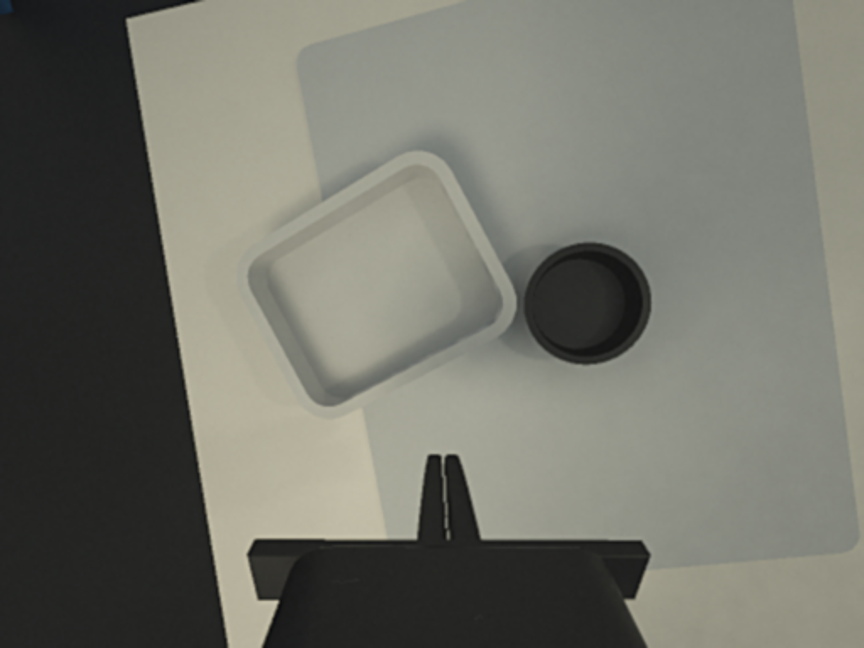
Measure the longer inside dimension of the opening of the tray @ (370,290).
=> 13 cm.
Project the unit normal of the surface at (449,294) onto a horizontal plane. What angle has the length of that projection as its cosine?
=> 90°.
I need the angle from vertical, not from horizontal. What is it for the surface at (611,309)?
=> 90°.
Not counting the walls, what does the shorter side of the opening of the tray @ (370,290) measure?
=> 10 cm.
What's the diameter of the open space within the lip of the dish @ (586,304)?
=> 6 cm.
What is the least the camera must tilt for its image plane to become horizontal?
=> 7°.
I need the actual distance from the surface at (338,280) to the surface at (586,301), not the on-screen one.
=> 16 cm.
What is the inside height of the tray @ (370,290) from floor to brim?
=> 2 cm.
